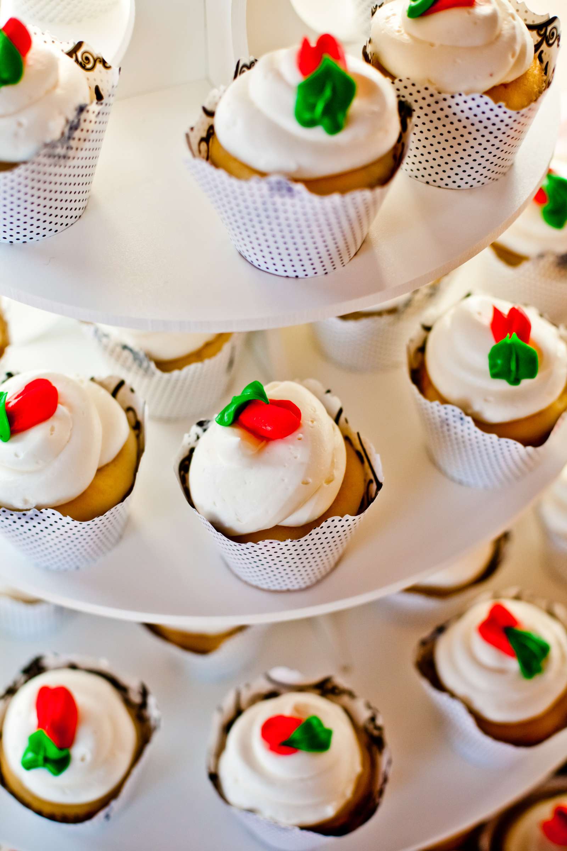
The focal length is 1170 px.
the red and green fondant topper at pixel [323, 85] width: 1.9 cm
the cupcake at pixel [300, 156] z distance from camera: 38.0 cm
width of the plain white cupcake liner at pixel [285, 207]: 7.3 cm
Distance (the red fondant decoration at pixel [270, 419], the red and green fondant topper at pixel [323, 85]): 12.2 cm
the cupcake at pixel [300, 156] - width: 6.7 cm
